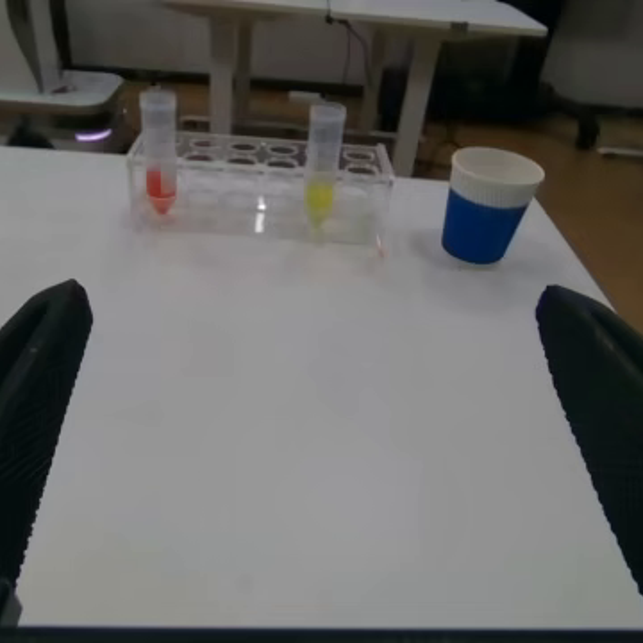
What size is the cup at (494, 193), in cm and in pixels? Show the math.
Real size ≈ 10.1 cm
Edges: (485, 263), (500, 151)
Size in the image = sqrt((500 - 485)^2 + (263 - 151)^2) = 113 px
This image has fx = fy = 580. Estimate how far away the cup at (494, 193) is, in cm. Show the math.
Depth = focal length * real size / size in the image = 580 * 10.1 / 113 = 51.8 cm
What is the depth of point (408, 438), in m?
0.38
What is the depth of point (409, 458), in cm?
36.3
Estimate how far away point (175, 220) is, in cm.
56.6
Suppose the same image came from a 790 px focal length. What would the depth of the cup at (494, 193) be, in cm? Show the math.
Depth = focal length * real size / size in the image = 790 * 10.1 / 113 = 70.6 cm
